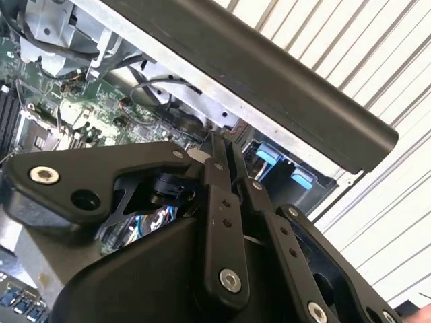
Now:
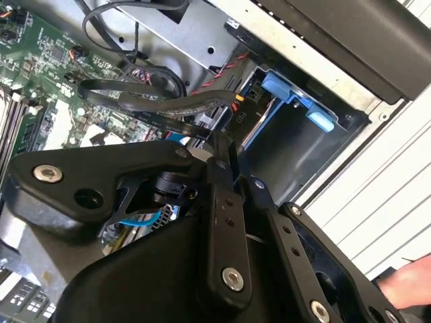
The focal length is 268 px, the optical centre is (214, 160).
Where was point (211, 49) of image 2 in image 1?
[225, 113]
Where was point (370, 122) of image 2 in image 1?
[338, 185]
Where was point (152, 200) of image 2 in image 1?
on the gripper
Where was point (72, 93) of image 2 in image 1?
[118, 132]
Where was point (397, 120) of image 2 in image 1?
[401, 164]
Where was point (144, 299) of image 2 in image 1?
on the gripper
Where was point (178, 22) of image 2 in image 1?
[199, 94]
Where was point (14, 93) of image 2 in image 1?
[76, 132]
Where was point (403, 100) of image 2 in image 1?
[363, 172]
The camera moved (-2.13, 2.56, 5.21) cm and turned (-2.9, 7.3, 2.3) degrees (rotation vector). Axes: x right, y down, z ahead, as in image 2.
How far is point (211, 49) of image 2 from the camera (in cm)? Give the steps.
Same point in image 1: (225, 113)
Lens distortion: small
Without the rotation = (225, 113) rotated by (2.9, -7.3, -2.3) degrees = (189, 99)
Parallax in y = 99 - 49 = 50 px
Pixels from centre = 99 - 160 = -61 px
Depth = (focal length × move down - pixels from centre × move ahead) / parallax = (268 × 2.56 - (-61) × 5.21) / 50 = (686.08 - (-317.81)) / 50 = 1003.89 / 50 = 20.1 cm
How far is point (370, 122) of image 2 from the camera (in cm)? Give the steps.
Same point in image 1: (338, 185)
Lens distortion: small
Without the rotation = (338, 185) rotated by (2.9, -7.3, -2.3) degrees = (299, 166)
Parallax in x = 299 - 370 = -71 px
Pixels from centre = 299 - 214 = 85 px
Depth = (focal length × move right - pixels from centre × move ahead) / parallax = (268 × (-2.13) - 85 × 5.21) / (-71) = (-570.84 - 442.85) / (-71) = -1013.69 / (-71) = 14.3 cm
